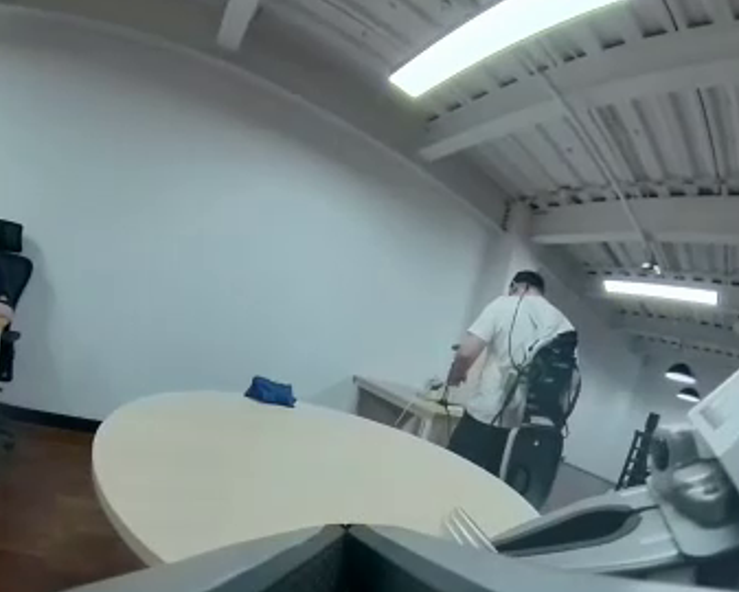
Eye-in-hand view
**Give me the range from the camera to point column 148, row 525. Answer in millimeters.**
Roughly 253 mm

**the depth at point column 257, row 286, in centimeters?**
Roughly 199.1 cm

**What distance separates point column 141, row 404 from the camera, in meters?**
Roughly 0.586 m

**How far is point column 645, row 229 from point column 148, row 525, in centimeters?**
Roughly 304.4 cm

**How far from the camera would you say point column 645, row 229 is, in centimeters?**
Roughly 211.5 cm

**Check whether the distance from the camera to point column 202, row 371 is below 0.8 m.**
Nope

